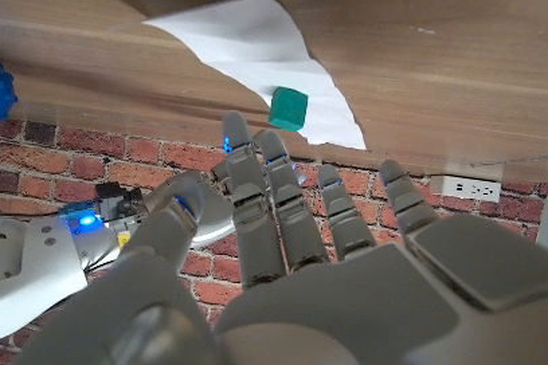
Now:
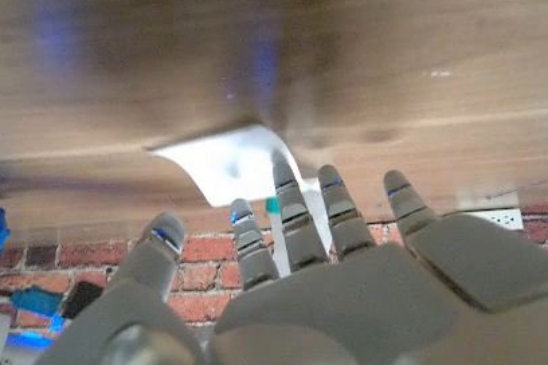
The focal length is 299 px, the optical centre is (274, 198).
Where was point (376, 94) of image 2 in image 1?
[368, 38]
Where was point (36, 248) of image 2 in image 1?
[35, 124]
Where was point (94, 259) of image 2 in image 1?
[92, 147]
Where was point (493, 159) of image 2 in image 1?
[477, 126]
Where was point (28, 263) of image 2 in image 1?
[27, 137]
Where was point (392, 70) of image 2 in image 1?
[382, 18]
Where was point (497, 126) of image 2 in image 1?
[479, 94]
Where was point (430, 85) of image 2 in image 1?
[416, 39]
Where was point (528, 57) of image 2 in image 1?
[503, 32]
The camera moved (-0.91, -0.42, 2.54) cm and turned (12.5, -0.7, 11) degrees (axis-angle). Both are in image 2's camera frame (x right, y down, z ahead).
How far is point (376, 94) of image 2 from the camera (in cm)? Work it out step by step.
In image 1: (368, 38)
Lens distortion: small, but non-square pixels can throw off triangulation
Estimated depth ≈ 13.2 cm
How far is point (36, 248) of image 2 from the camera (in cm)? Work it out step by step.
In image 1: (35, 124)
Lens distortion: small, but non-square pixels can throw off triangulation
Estimated depth ≈ 80.1 cm
